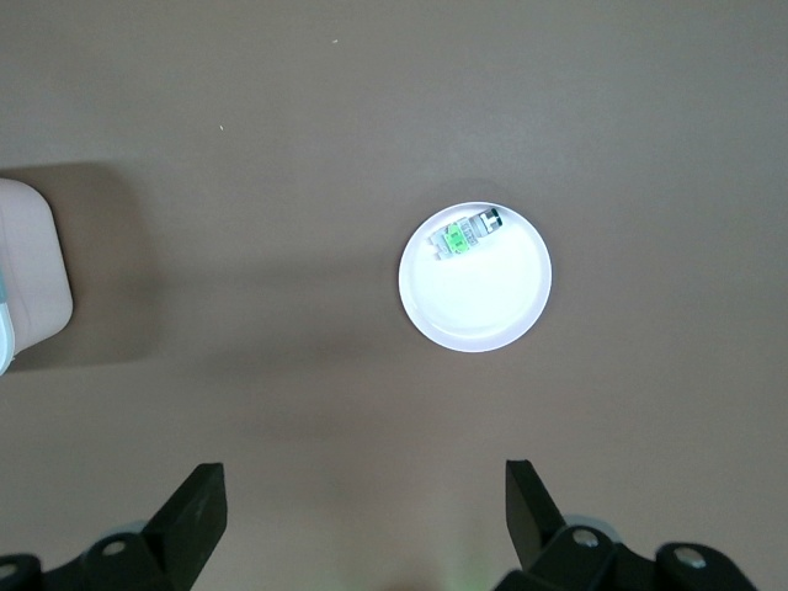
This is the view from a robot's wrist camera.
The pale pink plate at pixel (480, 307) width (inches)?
7.3 inches

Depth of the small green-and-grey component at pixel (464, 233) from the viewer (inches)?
21.8 inches

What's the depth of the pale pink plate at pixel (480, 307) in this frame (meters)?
0.599 meters

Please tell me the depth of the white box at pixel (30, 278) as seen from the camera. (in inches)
20.6 inches

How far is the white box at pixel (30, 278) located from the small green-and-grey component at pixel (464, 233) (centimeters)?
48.9 centimeters

